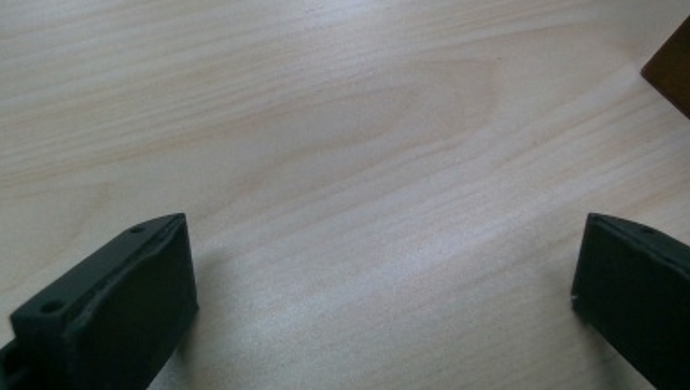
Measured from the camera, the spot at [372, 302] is 98 millimetres away.
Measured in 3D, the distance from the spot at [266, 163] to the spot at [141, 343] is 63 millimetres.
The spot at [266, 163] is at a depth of 117 millimetres.
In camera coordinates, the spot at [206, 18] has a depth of 147 millimetres.
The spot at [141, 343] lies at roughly 66 millimetres from the camera.
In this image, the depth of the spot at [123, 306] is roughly 62 millimetres.
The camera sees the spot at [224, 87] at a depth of 131 millimetres.
